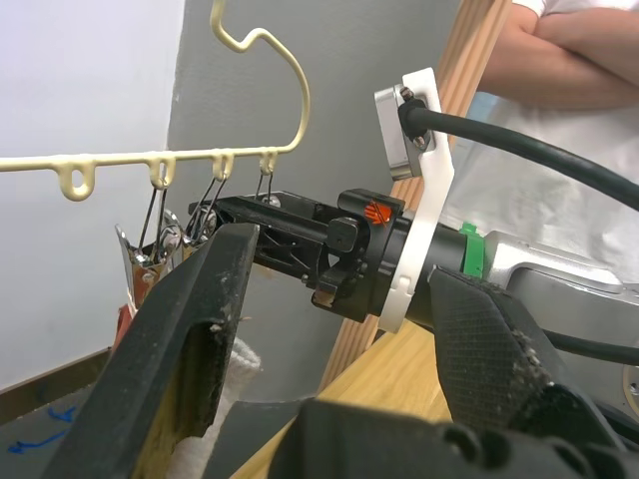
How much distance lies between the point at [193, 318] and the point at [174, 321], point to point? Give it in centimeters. They're about 0.3 cm apart.
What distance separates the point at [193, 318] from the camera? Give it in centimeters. Approximately 6.1 cm.
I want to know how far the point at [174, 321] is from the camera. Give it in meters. It's roughly 0.061 m from the lens.
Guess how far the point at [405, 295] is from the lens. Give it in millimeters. It's 144 mm away.
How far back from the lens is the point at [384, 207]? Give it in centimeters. I'd estimate 14.6 cm.
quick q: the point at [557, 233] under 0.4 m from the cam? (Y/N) N
